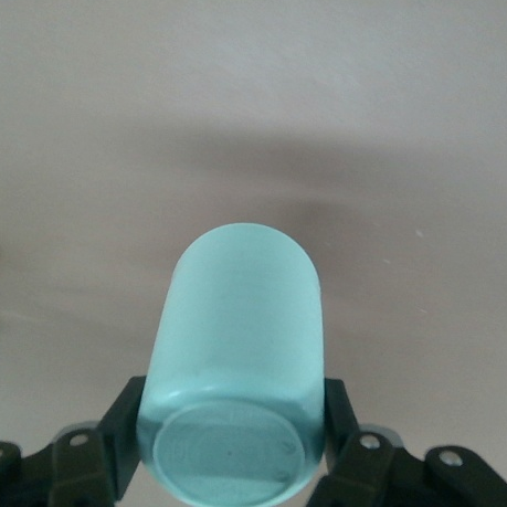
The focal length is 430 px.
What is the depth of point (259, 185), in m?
0.386
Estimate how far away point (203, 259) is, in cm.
17.9
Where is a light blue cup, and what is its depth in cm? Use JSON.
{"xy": [232, 415], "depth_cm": 12.0}
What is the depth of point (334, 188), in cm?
38.3
